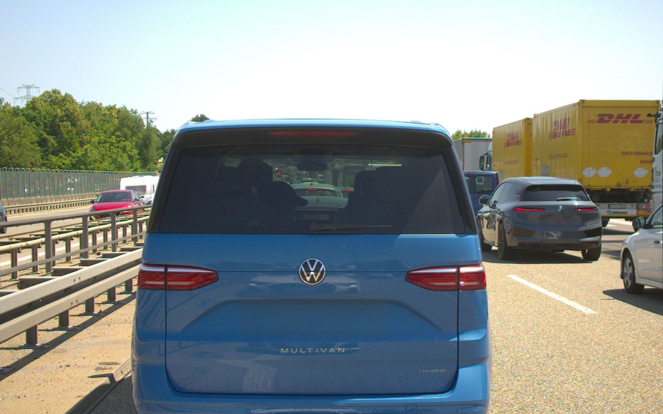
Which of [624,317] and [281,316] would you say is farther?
[624,317]

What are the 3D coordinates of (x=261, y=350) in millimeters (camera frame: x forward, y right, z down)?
(5635, -325, 701)

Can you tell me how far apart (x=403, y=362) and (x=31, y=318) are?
3.86 metres

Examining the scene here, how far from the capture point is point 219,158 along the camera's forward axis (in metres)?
5.68

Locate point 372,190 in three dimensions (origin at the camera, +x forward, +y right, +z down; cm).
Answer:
(580, 21, -6)

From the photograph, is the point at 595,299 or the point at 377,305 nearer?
the point at 377,305

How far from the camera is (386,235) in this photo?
564 cm

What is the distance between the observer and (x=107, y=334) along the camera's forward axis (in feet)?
37.4

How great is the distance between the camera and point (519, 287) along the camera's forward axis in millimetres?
17926

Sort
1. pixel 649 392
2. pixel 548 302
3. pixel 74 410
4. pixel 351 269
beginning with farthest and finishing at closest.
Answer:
pixel 548 302, pixel 649 392, pixel 74 410, pixel 351 269

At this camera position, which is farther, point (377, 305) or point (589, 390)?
point (589, 390)

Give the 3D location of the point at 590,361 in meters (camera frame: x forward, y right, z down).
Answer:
(10.31, 2.27, 1.38)

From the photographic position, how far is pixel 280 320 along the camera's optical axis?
570 centimetres

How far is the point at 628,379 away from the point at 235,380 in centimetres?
477

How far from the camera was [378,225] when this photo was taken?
18.6ft

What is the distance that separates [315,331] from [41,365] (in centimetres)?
442

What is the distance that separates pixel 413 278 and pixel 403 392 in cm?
55

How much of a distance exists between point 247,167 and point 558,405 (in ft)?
11.6

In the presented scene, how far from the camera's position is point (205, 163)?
5852 mm

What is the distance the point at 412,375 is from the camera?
5.64 m

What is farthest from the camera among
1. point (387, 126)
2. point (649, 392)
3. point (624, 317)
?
point (624, 317)

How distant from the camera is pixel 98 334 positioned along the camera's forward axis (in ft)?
37.3

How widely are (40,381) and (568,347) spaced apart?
5.17 meters
